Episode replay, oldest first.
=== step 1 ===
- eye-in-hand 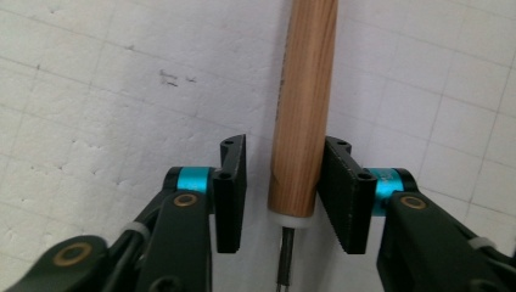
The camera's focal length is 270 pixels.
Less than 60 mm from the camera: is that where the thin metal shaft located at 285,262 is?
No.
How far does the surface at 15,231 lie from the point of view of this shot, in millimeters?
112
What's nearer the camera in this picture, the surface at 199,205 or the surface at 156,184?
surface at 199,205
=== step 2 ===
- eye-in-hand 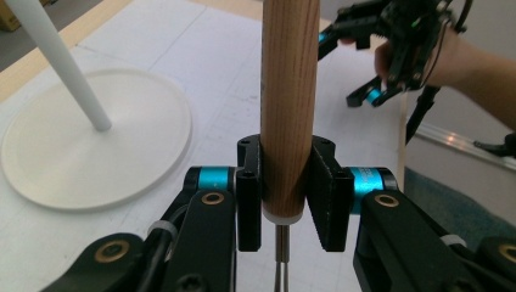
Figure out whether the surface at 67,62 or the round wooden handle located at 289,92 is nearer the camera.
round wooden handle located at 289,92
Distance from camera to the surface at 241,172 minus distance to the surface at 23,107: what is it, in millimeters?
-244
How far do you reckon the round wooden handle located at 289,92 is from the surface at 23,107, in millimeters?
384
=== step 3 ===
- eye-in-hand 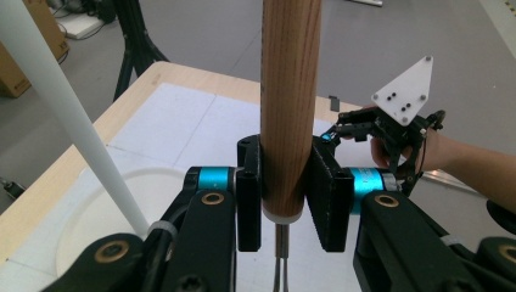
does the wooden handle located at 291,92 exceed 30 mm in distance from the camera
Yes.
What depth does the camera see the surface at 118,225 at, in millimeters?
361
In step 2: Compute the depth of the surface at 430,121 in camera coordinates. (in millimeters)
1178
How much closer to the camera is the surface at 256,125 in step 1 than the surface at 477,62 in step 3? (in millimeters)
1801
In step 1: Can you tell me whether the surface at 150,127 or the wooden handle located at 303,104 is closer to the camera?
wooden handle located at 303,104
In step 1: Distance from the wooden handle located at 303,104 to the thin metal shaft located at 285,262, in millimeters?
49
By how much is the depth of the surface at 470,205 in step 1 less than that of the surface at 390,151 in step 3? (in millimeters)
240
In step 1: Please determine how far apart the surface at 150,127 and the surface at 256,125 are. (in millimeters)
45
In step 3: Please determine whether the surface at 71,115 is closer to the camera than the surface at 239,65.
Yes.
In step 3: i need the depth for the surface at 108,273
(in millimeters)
48
